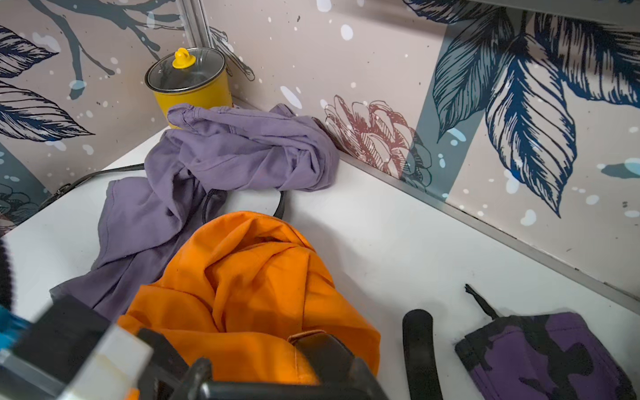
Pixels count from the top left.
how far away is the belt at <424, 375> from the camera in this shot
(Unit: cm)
Depth: 37.8cm.
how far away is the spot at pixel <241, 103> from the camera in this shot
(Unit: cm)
Depth: 77.1cm.
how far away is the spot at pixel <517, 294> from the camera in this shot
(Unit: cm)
Depth: 45.5cm.
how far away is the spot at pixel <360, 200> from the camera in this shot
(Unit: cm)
Depth: 55.2cm.
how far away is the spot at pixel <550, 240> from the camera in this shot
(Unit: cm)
Depth: 50.8cm.
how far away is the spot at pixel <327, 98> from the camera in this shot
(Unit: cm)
Depth: 61.4cm.
